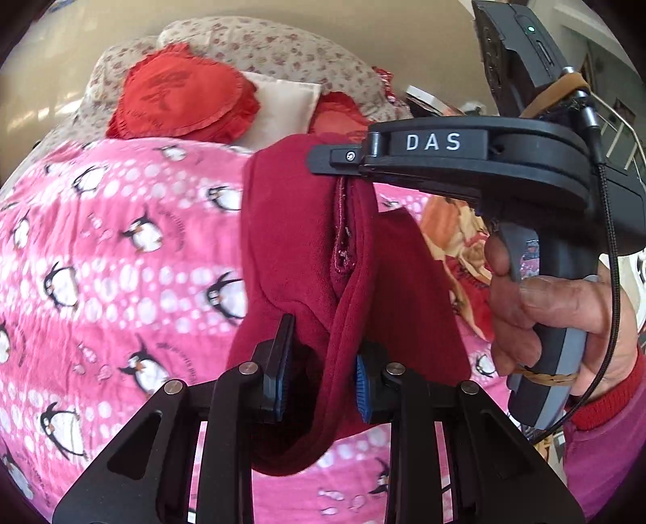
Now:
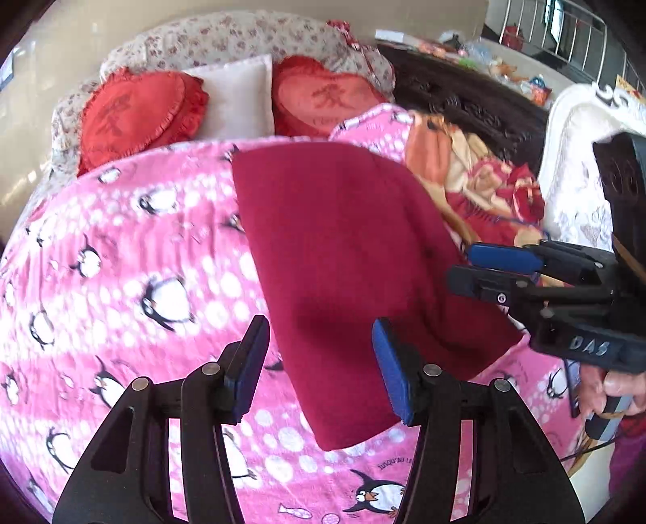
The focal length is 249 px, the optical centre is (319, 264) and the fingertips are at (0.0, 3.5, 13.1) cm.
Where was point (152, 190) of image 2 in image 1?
[221, 185]
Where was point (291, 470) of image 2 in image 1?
[332, 456]
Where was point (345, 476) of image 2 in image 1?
[371, 462]
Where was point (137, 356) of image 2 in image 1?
[190, 344]
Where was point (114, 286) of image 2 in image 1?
[180, 269]
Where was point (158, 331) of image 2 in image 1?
[221, 323]
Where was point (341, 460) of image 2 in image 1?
[369, 449]
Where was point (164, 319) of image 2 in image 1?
[229, 314]
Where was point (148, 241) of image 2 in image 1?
[221, 235]
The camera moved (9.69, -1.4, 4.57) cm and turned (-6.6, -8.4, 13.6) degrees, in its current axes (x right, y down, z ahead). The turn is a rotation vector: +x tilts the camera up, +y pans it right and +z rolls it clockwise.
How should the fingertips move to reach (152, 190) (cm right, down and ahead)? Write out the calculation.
Match in image 1: (221, 185)
Lens distortion: too large to triangulate
Depth by eye ≈ 24.3 cm
Right of the camera ≈ -20.3 cm
Down from the camera ≈ -9.0 cm
From the fingertips = (right, down, depth) - fingertips = (-20.3, -9.0, 24.3) - (0.0, 3.5, 13.1) = (-20.3, -12.5, 11.2) cm
Would closing now pinch that exact spot? no
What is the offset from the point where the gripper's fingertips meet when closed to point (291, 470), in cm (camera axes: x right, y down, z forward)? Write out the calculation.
Match in image 1: (332, 456)
Lens distortion: too large to triangulate
Depth by eye ≈ 13.9 cm
Right of the camera ≈ -2.1 cm
Down from the camera ≈ 15.6 cm
From the fingertips = (right, down, depth) - fingertips = (-2.1, 15.6, 13.9) - (0.0, 3.5, 13.1) = (-2.1, 12.1, 0.8) cm
Would closing now pinch that exact spot? no
